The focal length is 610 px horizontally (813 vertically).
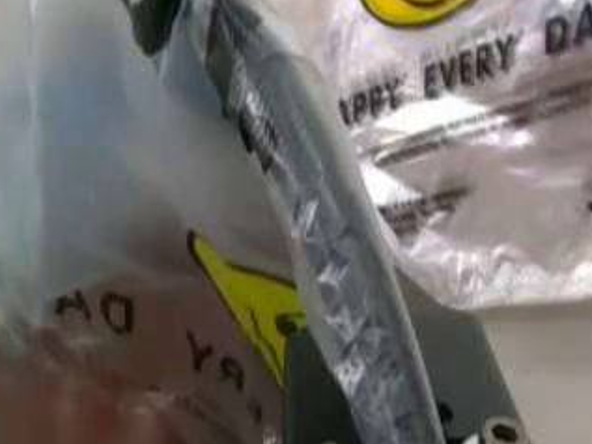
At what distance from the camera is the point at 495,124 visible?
14.30 inches

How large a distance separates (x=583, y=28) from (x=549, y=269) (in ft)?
0.338

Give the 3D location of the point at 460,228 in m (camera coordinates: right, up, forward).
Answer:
(0.106, -0.004, 0.390)

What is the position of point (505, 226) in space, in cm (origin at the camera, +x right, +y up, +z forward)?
(12.8, -0.3, 37.0)

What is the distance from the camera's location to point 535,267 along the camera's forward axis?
36.2cm

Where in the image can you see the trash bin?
(327,297)

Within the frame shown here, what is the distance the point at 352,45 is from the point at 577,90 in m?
0.149

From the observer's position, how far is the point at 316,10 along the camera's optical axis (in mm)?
425

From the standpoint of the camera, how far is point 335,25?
422 millimetres

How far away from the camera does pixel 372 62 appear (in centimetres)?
41.2

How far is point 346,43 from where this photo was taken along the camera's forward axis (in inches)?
16.60

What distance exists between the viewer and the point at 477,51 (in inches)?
14.27

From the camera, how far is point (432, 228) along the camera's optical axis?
15.84 inches
